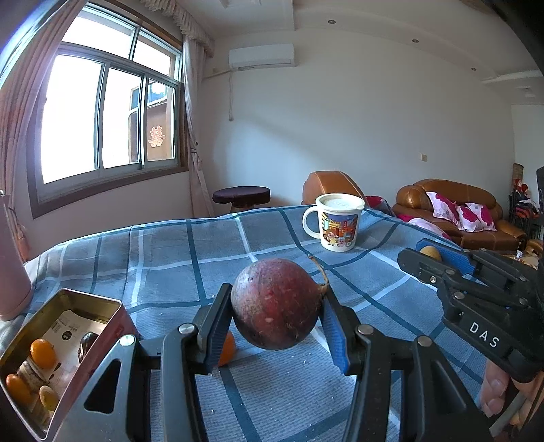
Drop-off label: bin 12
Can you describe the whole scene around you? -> A black gripper holds a dark round fruit above a table covered with a blue checked cloth. A mug stands further back on the table, and a box with orange and yellow items sits at the left. Behind the table are a large window with curtains, a pale wall and a brown sofa with pink and white cushions.
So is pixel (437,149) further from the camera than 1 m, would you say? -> yes
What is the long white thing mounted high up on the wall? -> An air conditioner
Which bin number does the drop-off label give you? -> Bin 12
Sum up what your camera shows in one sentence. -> Black gripper fingers hold a dark round fruit over a table with a blue checked cloth in a bright living room.
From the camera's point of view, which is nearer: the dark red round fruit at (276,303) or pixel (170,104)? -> Looks like the dark red round fruit at (276,303).
